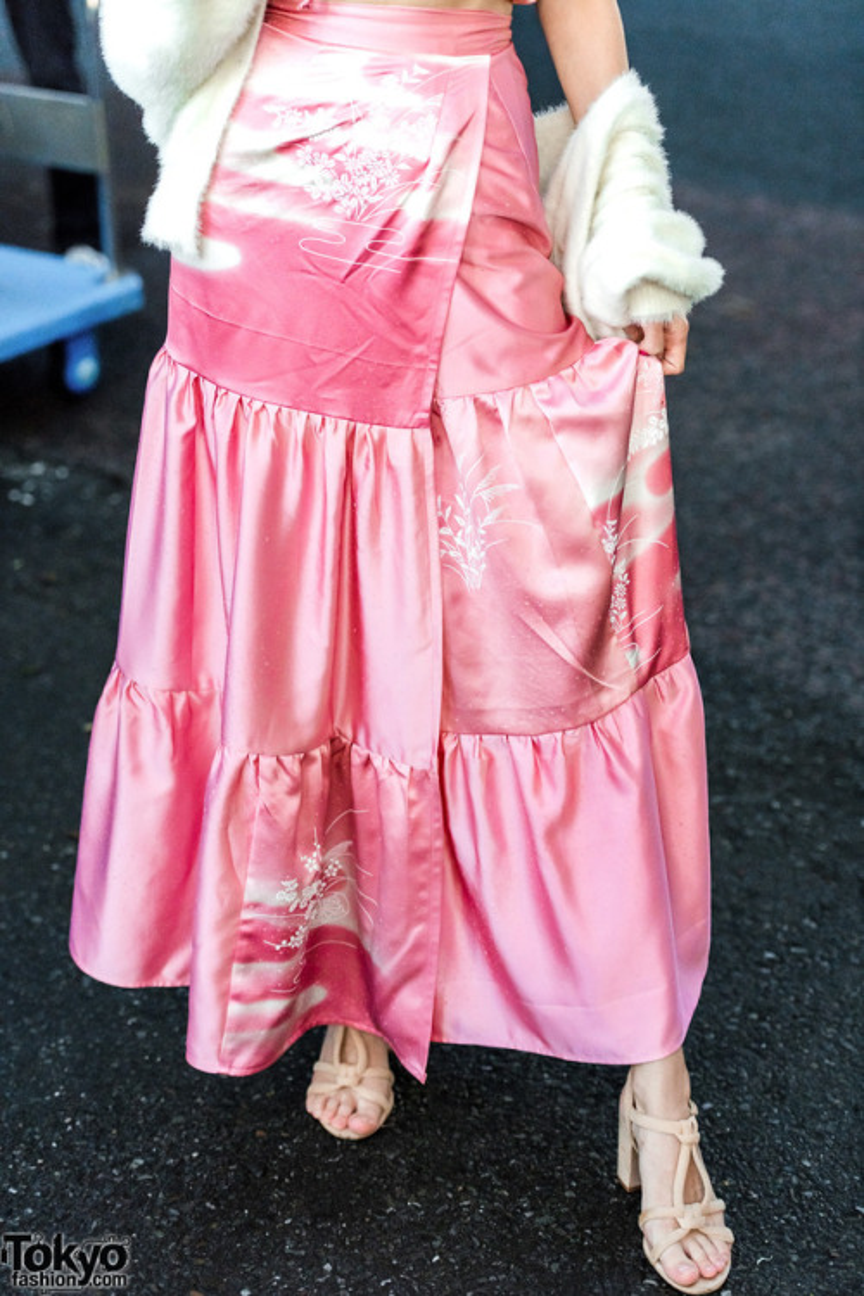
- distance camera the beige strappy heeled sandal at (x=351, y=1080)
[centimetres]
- 199.1 cm
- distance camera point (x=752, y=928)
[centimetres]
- 225.0 cm
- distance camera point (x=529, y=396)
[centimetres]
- 171.6 cm
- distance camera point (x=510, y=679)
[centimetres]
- 177.5 cm
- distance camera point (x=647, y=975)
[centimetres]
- 180.4 cm
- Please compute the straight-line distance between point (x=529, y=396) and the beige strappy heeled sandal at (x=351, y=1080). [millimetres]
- 678 mm
